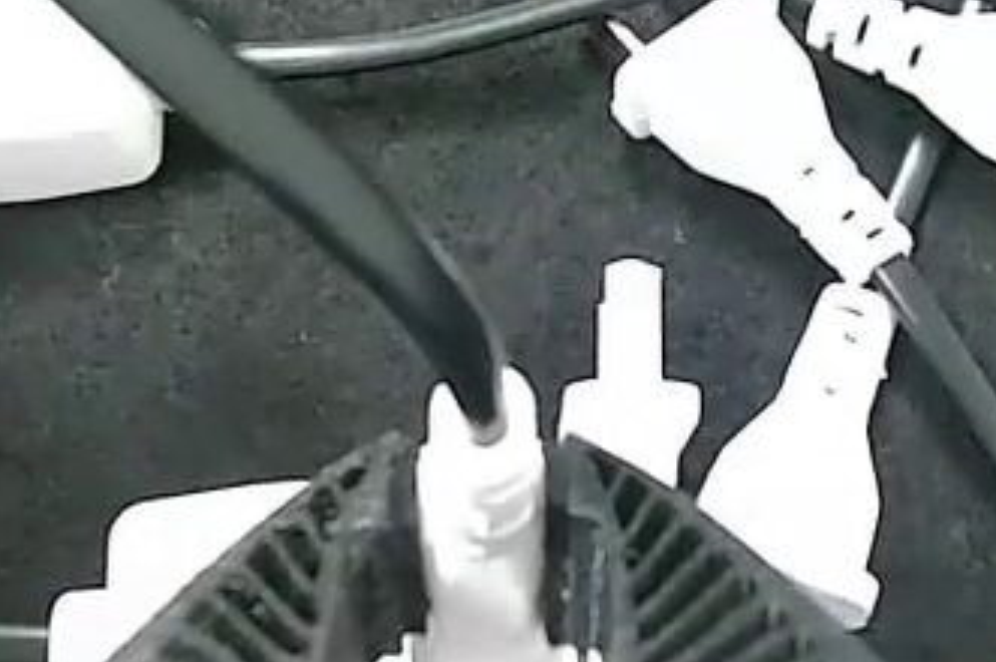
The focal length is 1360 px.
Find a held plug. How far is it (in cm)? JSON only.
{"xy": [473, 582], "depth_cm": 12.1}
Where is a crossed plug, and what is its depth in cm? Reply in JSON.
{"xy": [738, 103], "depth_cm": 16.2}
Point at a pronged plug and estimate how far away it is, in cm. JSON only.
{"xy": [994, 70], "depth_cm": 16.0}
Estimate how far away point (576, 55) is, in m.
0.179
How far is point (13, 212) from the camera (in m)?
0.176
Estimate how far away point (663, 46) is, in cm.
16.4
